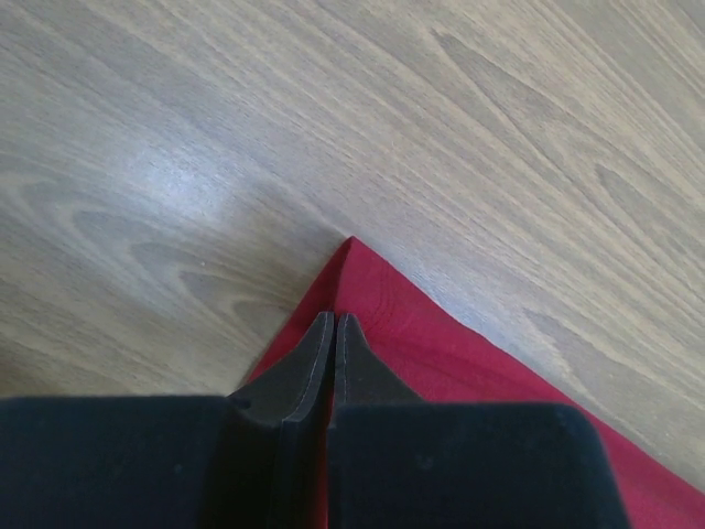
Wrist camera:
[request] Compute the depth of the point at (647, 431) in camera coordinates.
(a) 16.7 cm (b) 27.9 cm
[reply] (b) 27.9 cm
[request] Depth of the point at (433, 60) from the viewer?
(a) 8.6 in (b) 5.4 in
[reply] (a) 8.6 in
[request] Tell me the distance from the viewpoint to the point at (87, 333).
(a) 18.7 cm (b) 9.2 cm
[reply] (a) 18.7 cm
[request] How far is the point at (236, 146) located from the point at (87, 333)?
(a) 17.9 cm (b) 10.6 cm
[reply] (b) 10.6 cm
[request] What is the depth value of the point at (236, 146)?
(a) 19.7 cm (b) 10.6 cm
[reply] (a) 19.7 cm
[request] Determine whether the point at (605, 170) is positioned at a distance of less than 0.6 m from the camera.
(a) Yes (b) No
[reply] (a) Yes
